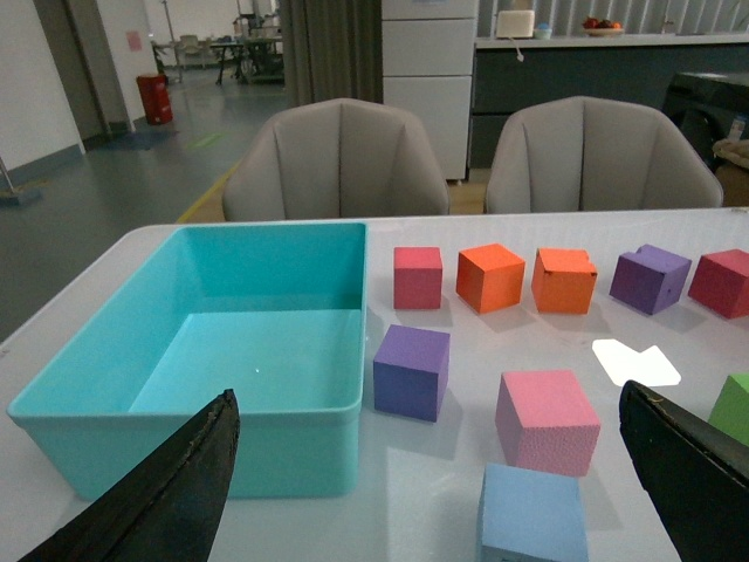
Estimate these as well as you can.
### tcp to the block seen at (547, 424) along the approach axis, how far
16.5 cm

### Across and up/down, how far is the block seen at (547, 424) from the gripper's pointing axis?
Right by 11.7 cm / down by 18.4 cm

